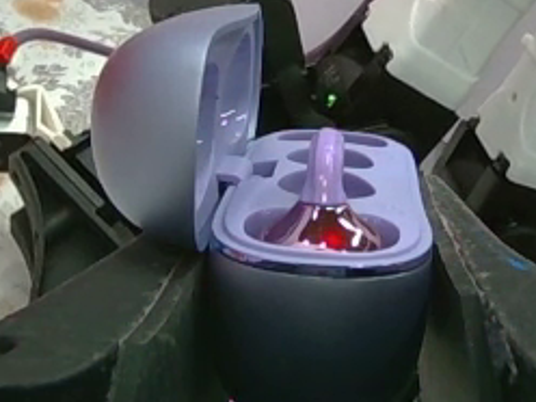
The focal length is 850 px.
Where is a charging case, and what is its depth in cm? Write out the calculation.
Position in the image: (318, 327)
Opposite edges: (164, 22), (396, 397)
Apparent size = √((396 − 164)² + (397 − 22)²) = 441 px
True size ≈ 5.5 cm
Distance from the camera = focal length × true size / apparent size = 850 × 5.5 / 441 = 10.6 cm
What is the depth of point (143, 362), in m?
0.07
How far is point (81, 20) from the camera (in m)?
0.74
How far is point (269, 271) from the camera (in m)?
0.10
